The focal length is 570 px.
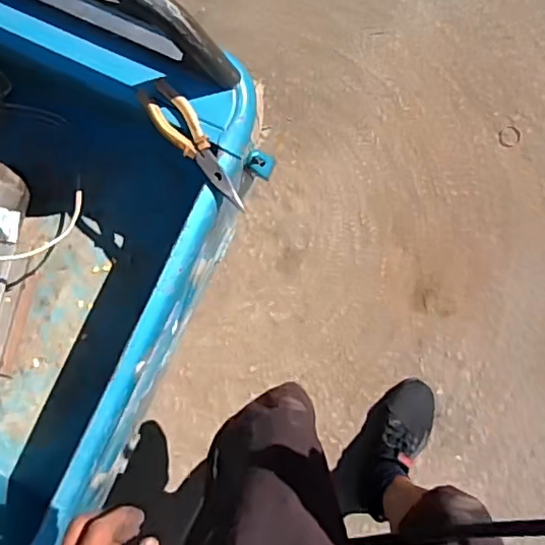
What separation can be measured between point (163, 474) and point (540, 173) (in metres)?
0.98

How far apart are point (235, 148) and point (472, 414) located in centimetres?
81.0

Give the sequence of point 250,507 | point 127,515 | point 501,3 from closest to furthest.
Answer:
point 127,515 < point 250,507 < point 501,3

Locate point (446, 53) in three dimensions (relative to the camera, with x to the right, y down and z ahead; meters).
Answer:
(0.369, -0.469, 1.148)

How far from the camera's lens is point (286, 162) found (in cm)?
120.9

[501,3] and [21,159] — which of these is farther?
[501,3]

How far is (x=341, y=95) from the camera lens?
1189mm

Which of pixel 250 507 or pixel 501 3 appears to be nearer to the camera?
pixel 250 507

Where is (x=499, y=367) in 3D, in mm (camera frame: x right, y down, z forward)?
(451, 172, 1205)

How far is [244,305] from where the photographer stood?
4.079ft

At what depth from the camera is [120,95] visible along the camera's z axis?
68.1 centimetres

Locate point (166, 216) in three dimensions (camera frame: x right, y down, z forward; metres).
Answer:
(-0.172, -0.099, 0.914)

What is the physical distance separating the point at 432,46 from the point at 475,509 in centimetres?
85.2

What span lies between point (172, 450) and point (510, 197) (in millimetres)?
863

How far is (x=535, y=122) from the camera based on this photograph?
1.15 m

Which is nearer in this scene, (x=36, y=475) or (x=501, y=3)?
(x=36, y=475)

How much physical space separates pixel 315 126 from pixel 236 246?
1.020ft

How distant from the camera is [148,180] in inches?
35.34

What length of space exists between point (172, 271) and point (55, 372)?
35.8 centimetres

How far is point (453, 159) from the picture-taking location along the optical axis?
117.7 centimetres

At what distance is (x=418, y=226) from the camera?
119.4 cm

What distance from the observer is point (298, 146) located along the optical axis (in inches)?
47.57

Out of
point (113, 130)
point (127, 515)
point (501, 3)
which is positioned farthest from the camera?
point (501, 3)
